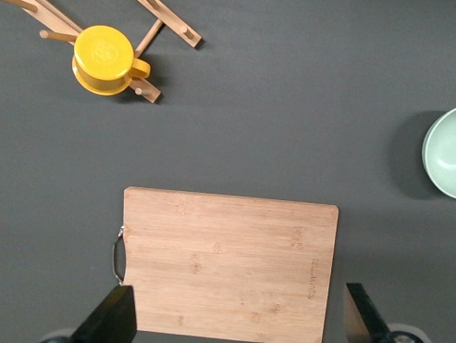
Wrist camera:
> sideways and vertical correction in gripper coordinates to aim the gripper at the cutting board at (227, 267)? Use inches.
left by 1.9 / down by 4.9
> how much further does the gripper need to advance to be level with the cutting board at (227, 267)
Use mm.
394
